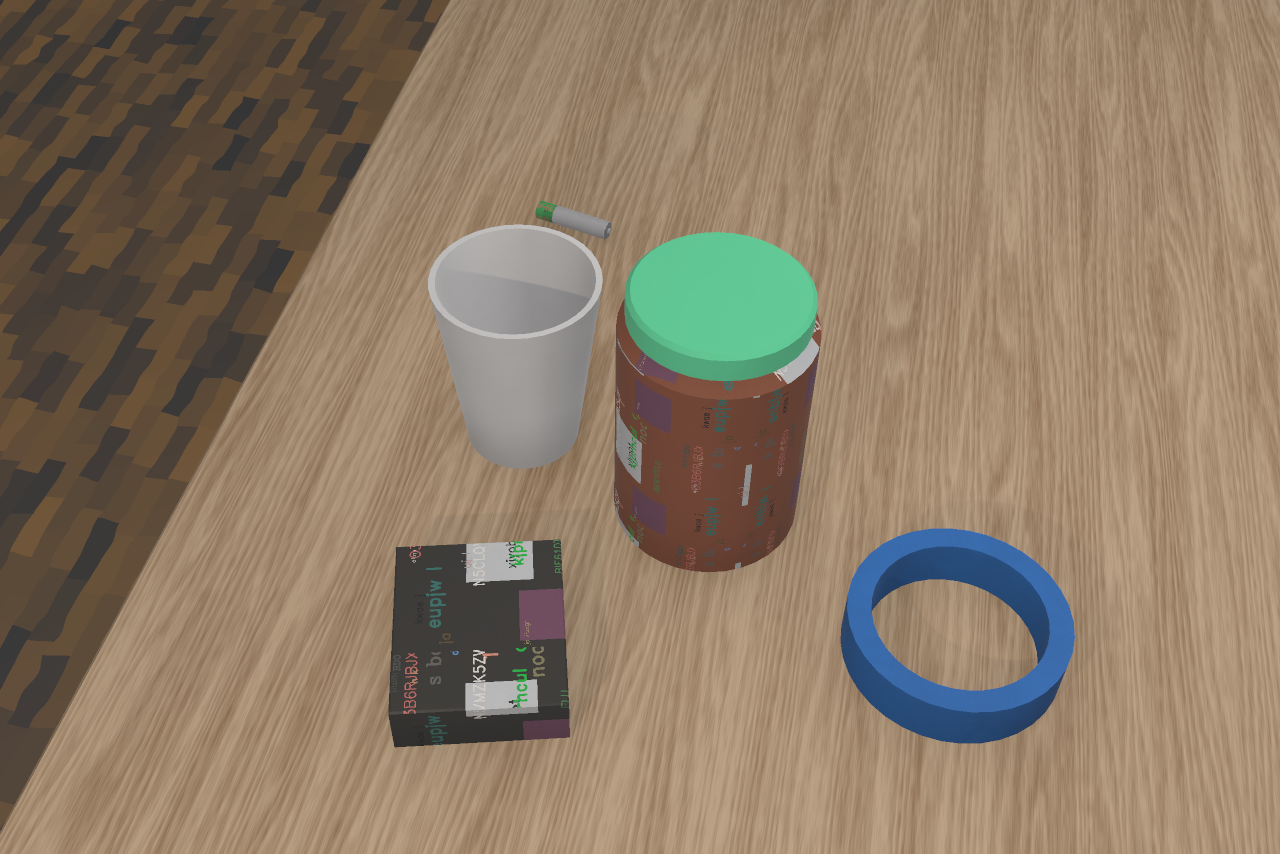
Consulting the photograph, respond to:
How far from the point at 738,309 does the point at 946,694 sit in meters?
0.180

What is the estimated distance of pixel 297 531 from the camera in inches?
27.04

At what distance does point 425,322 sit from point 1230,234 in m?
0.465

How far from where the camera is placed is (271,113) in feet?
8.240

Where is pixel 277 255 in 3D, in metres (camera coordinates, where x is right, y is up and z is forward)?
(-0.556, 0.263, 2.256)

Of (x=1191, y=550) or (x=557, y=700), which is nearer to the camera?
(x=557, y=700)

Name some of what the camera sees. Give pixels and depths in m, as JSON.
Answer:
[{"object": "jar", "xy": [713, 399], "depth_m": 0.587}, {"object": "battery", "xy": [573, 220], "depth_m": 0.836}]

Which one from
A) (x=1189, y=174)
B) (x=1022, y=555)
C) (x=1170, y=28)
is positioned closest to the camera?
(x=1022, y=555)

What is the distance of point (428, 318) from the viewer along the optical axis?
790 millimetres

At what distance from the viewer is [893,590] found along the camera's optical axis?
0.670 metres

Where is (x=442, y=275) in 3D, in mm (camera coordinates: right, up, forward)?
(-91, 70, 675)

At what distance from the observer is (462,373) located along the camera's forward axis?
2.207 feet

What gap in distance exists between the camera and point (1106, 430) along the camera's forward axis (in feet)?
2.436

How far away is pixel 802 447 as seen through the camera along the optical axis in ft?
2.118

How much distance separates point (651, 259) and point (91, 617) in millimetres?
1382

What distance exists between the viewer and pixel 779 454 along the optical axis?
624 mm

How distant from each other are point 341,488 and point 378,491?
0.018 m

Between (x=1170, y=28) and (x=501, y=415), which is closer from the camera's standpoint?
(x=501, y=415)
